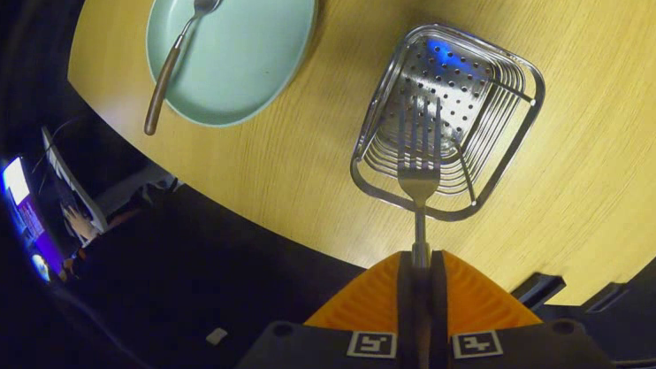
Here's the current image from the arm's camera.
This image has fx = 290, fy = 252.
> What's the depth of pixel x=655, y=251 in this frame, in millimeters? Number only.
194
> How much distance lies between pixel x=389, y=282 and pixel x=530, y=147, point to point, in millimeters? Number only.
181
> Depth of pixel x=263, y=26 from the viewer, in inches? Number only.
8.5
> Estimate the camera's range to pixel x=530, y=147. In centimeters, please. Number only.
19.5
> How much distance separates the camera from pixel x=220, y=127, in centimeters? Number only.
29.3
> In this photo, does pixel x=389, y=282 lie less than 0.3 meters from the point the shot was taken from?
yes
